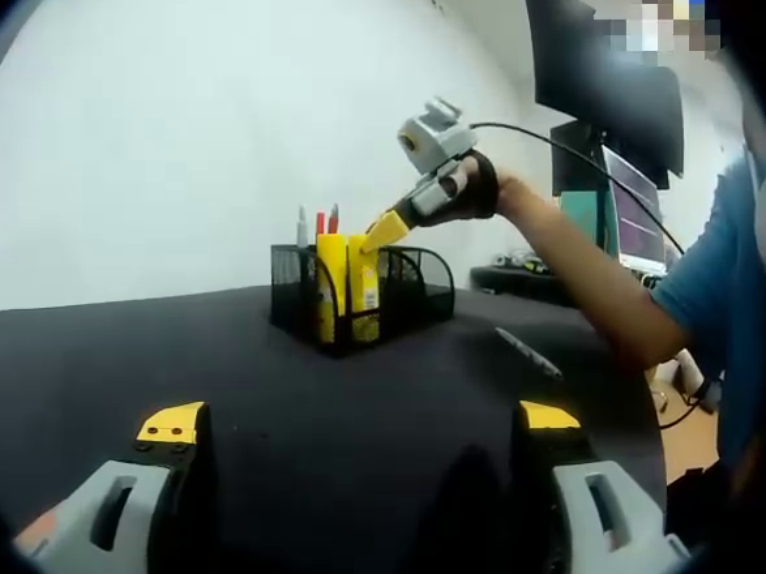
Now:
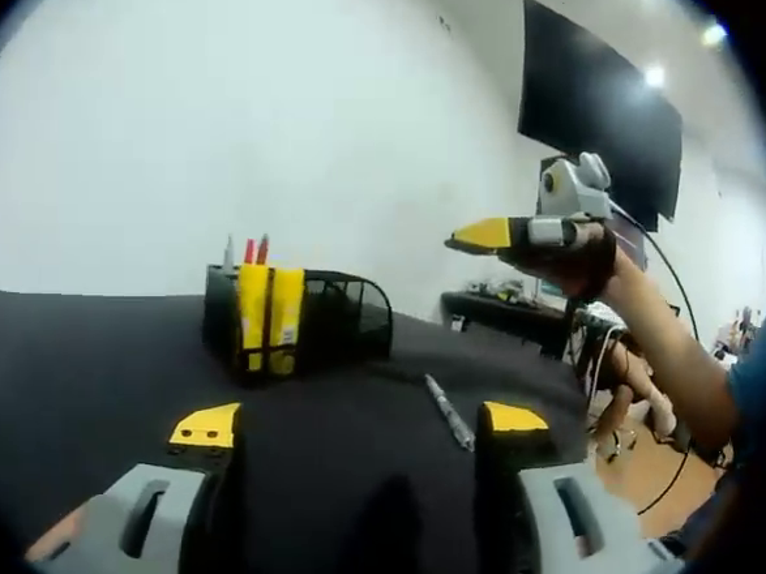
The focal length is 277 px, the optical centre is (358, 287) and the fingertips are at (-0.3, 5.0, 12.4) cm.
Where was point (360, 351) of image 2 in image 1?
[428, 315]
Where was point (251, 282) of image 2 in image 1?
[327, 251]
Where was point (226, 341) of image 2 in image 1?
[306, 315]
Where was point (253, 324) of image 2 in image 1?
[334, 292]
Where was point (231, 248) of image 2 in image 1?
[304, 220]
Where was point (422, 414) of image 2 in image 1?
[502, 364]
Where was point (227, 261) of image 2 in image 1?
[300, 234]
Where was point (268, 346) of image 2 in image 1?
[351, 313]
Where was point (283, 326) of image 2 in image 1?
[365, 291]
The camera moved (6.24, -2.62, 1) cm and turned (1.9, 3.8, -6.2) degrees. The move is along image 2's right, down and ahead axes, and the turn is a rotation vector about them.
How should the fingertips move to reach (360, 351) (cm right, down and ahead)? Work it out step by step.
In image 1: (428, 315)
Lens distortion: small
Corrected for the turn = (428, 315) rotated by (-1.9, -3.8, 6.2) degrees = (405, 330)
Shift in x = 405 - 360 = 45 px
Pixels from centre = 405 - 358 = 47 px
Depth = (focal length * move right - pixels from centre * move ahead) / shift = (277 * 6.24 - 47 * 1) / 45 = (1728.48 - 47) / 45 = 1681.48 / 45 = 37.4 cm
Right of the camera: about 0.3 cm
Down from the camera: about 8.8 cm
Offset = (right, down, depth) - fingertips = (0.3, 8.8, 37.4) - (-0.3, 5.0, 12.4) = (0.6, 3.8, 25.0) cm
Between the fingers? no
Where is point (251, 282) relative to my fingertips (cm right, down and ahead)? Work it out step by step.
In image 1: (327, 251)
Lens distortion: too large to triangulate
Depth: about 25.7 cm
Right of the camera: about -10.5 cm
Down from the camera: about -0.5 cm
Offset = (right, down, depth) - fingertips = (-10.5, -0.5, 25.7) - (-0.3, 5.0, 12.4) = (-10.2, -5.5, 13.3) cm
Between the fingers? no
